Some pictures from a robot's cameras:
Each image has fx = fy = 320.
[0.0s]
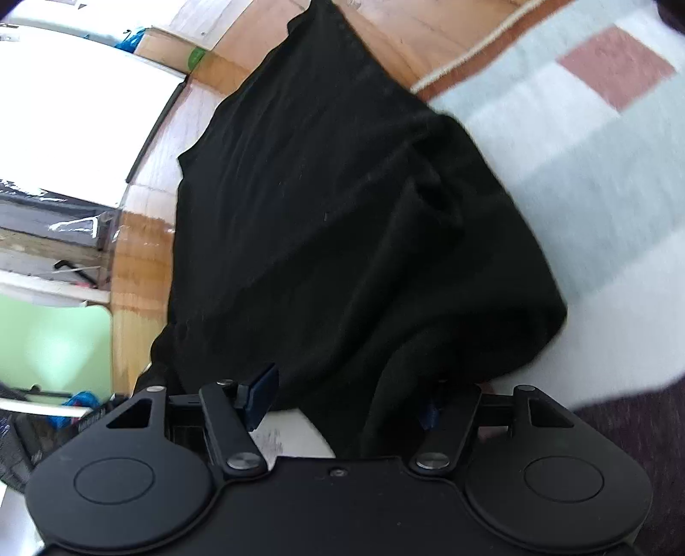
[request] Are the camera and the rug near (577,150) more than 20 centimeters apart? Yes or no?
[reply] No
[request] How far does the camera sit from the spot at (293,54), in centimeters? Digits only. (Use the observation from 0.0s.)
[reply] 33.8
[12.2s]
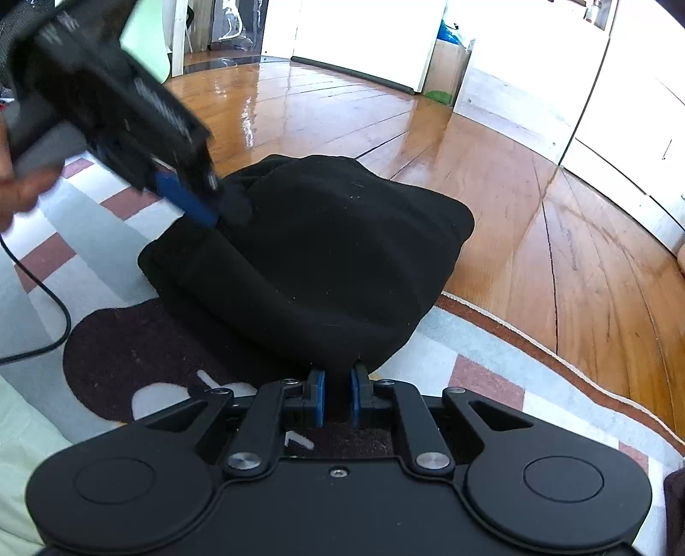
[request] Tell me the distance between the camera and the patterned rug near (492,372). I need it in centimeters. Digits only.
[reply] 23.3
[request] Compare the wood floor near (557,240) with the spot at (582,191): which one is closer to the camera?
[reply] wood floor near (557,240)
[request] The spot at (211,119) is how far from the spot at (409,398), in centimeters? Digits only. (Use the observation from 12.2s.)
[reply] 67.4
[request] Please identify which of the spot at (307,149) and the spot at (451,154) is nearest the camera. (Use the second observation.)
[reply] spot at (307,149)
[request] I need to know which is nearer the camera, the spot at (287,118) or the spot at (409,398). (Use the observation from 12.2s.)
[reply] spot at (409,398)
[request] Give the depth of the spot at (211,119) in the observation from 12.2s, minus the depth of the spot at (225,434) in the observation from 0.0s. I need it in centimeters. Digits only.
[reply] 49.0
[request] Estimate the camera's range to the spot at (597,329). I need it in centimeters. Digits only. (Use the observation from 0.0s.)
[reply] 10.5
